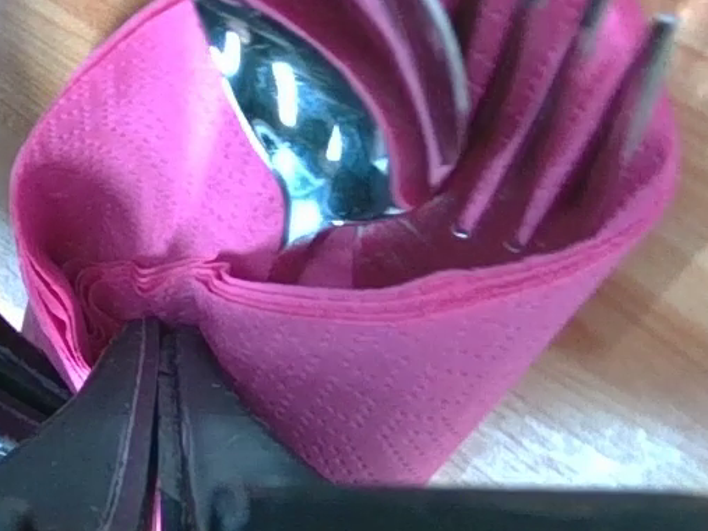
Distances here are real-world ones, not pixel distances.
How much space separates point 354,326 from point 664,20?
0.043 metres

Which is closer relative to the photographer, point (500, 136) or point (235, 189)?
point (500, 136)

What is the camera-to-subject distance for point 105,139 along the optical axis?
0.124 m

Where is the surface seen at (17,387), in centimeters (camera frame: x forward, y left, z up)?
(14.2, 5.5, -2.0)

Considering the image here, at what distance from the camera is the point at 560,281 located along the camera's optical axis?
0.095 meters

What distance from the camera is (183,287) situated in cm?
12.7

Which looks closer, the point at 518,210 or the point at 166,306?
the point at 518,210

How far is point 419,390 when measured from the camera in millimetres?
106

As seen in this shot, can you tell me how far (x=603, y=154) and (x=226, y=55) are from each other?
0.132ft

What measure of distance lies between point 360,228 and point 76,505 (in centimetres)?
4.9

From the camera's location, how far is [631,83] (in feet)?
0.288

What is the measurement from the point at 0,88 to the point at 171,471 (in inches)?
3.36

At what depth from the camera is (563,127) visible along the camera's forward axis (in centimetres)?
9.3

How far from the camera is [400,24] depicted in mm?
90

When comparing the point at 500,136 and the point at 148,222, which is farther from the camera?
the point at 148,222

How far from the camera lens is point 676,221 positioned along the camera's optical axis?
0.097m

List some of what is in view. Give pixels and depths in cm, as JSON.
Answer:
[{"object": "spoon", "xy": [316, 87], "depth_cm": 9.7}]

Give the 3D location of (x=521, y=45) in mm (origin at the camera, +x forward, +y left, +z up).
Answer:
(90, -15, 21)
